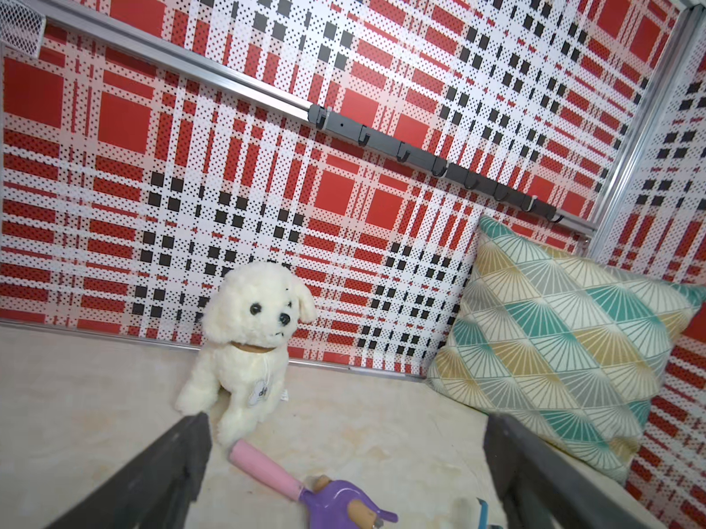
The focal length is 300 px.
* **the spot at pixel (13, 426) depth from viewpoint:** 32.8 centimeters
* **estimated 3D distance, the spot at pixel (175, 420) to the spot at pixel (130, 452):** 6.3 centimeters
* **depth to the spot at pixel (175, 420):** 40.5 centimeters
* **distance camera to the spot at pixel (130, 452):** 34.4 centimeters
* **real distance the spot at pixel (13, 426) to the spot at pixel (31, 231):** 30.5 centimeters
